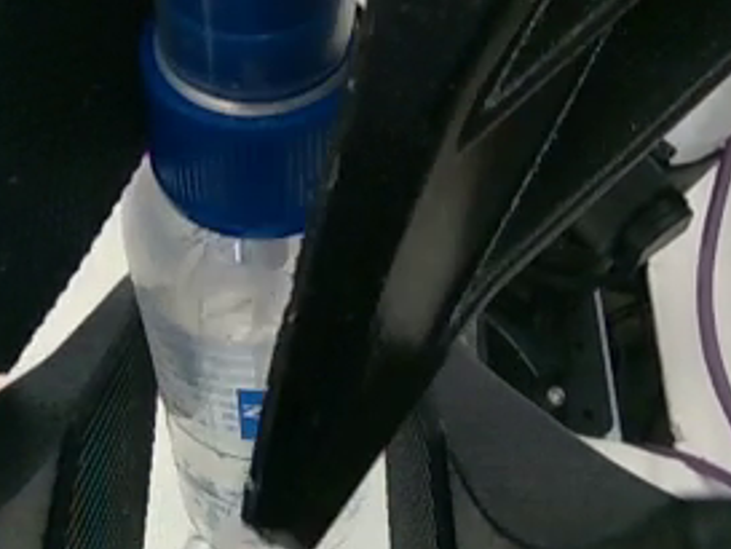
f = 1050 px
### What's the camera's distance to the surface at (534,290)?
56.0 centimetres

### What's the z-distance of the surface at (105,368) from the camera?
11.0 centimetres

### Depth of the surface at (194,432) from the viewer?
13.4 centimetres

### Can you tell me whether the surface at (611,271) or the surface at (384,54) is closer to the camera?
the surface at (384,54)

### What distance separates the surface at (595,389) from the camera?
56.8 centimetres

### Between the surface at (534,290) and the surface at (595,389), how far is it?
6.2 centimetres

### please estimate depth for the surface at (226,488)
14.2 centimetres

### Please compute the straight-line distance between the surface at (611,271) and the surface at (105,368).
43.5 centimetres

